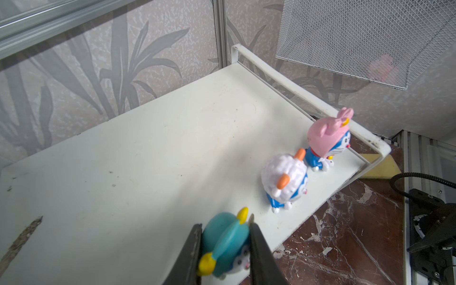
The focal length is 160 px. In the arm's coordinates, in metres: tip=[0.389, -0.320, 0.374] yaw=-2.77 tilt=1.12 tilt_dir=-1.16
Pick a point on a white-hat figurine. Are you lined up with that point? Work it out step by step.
White-hat figurine: pixel (284, 180)
Spot straight below the gripper: (225, 234)
Error right in the picture ≈ 0.034 m
Error up in the picture ≈ 0.022 m
Picture right, in the arm's axes = (cos(yaw), sin(yaw)) = (cos(-2.77), sin(-2.77)) = (-0.932, -0.363)
Picture up, in the arm's axes = (-sin(yaw), cos(yaw)) = (0.363, -0.932)
Move = error right × picture right + error up × picture up = 0.034 × (-0.932, -0.363) + 0.022 × (0.363, -0.932) = (-0.024, -0.033) m
New position = tip + move = (0.389, -0.320) + (-0.024, -0.033) = (0.365, -0.353) m
Distance to move = √((-0.024)² + (-0.033)²) = 0.041 m
Lined up (within 0.02 m)? 0.041 ≥ 0.02, so no
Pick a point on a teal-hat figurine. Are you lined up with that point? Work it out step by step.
Teal-hat figurine: pixel (223, 243)
Spot straight below the gripper: (225, 234)
Error right in the picture ≈ 0.001 m
Error up in the picture ≈ -0.007 m
Picture right, in the arm's axes = (cos(yaw), sin(yaw)) = (cos(-2.77), sin(-2.77)) = (-0.932, -0.363)
Picture up, in the arm's axes = (-sin(yaw), cos(yaw)) = (0.363, -0.932)
Move = error right × picture right + error up × picture up = 0.001 × (-0.932, -0.363) + (-0.007) × (0.363, -0.932) = (-0.003, 0.006) m
New position = tip + move = (0.389, -0.320) + (-0.003, 0.006) = (0.386, -0.314) m
Distance to move = √((-0.003)² + 0.006²) = 0.007 m
Lined up (within 0.02 m)? 0.007 < 0.02, so yes
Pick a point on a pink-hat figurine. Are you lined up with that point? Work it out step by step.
Pink-hat figurine: pixel (325, 140)
Spot straight below the gripper: (225, 234)
Error right in the picture ≈ 0.072 m
Error up in the picture ≈ 0.052 m
Picture right, in the arm's axes = (cos(yaw), sin(yaw)) = (cos(-2.77), sin(-2.77)) = (-0.932, -0.363)
Picture up, in the arm's axes = (-sin(yaw), cos(yaw)) = (0.363, -0.932)
Move = error right × picture right + error up × picture up = 0.072 × (-0.932, -0.363) + 0.052 × (0.363, -0.932) = (-0.048, -0.075) m
New position = tip + move = (0.389, -0.320) + (-0.048, -0.075) = (0.341, -0.395) m
Distance to move = √((-0.048)² + (-0.075)²) = 0.089 m
Lined up (within 0.02 m)? 0.089 ≥ 0.02, so no
